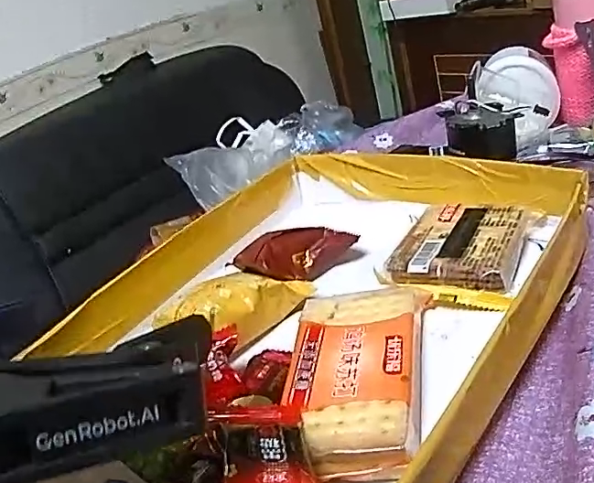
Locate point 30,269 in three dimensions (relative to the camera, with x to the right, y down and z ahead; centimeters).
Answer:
(-55.2, 4.1, 107.0)

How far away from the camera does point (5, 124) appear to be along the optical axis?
1264 mm

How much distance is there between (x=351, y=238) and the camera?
0.349 meters

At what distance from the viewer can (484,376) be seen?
0.617 ft

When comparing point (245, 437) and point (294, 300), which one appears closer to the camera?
point (245, 437)

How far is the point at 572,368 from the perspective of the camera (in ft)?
0.716

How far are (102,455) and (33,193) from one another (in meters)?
1.129

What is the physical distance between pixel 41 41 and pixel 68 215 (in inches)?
20.62

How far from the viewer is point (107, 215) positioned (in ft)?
3.913

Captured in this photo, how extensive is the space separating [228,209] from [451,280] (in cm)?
17.7

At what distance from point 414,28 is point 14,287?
45.76 inches

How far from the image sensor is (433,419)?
0.219 m

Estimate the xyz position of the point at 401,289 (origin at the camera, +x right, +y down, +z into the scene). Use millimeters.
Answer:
(52, 24, 279)

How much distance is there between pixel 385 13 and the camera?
1418 millimetres

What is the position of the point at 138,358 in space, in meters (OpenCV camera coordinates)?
(-0.049, 0.034, 0.164)

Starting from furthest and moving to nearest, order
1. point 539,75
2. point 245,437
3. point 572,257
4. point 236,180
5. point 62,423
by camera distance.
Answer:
point 236,180
point 539,75
point 572,257
point 245,437
point 62,423

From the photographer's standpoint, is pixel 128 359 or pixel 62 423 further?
pixel 128 359

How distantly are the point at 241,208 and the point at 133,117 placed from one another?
3.253ft

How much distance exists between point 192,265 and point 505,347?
0.757 feet

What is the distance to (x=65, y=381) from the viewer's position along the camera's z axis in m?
0.138

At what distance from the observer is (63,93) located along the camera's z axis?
1.362 meters

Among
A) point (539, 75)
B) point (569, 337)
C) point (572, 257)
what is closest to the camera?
point (569, 337)

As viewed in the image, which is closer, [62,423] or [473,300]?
[62,423]
